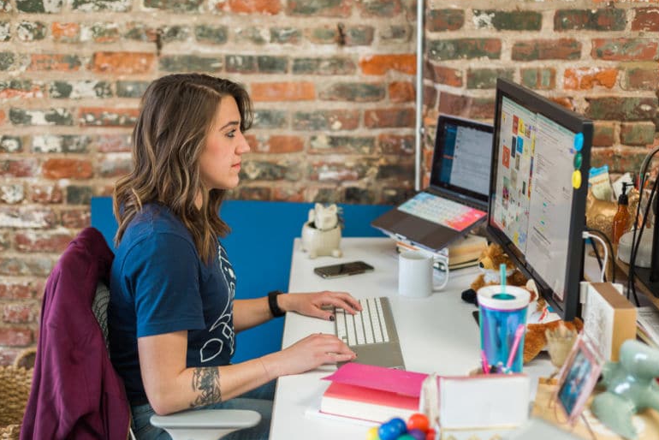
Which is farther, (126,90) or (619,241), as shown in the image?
(126,90)

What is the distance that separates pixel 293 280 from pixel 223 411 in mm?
637

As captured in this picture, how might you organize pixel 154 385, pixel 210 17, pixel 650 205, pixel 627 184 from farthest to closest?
pixel 210 17, pixel 627 184, pixel 650 205, pixel 154 385

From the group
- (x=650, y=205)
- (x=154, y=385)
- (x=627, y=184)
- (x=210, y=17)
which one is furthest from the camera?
(x=210, y=17)

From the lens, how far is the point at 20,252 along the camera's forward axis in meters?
2.66

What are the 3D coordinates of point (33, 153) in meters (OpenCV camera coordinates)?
(-0.95, -0.21, 2.60)

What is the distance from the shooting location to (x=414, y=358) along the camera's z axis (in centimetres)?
155

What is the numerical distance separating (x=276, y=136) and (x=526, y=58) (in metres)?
0.82

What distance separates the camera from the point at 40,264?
2670 millimetres

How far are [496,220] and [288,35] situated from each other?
1020 mm

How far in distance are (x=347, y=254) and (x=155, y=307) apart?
2.94 feet

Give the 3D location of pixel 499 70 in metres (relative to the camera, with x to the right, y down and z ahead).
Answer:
(0.48, -0.42, 2.26)

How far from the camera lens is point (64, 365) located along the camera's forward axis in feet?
4.62

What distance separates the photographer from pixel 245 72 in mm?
2543

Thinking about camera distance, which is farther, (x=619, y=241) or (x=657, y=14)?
(x=657, y=14)

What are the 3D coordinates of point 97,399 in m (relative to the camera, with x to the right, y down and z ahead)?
(-0.41, 0.32, 1.44)

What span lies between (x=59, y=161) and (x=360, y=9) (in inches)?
42.4

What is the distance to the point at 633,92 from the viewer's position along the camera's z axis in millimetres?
2259

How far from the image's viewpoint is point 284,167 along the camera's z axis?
2621 mm

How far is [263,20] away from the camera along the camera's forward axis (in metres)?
2.52

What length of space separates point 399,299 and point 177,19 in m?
1.20

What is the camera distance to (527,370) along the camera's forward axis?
1.47 meters
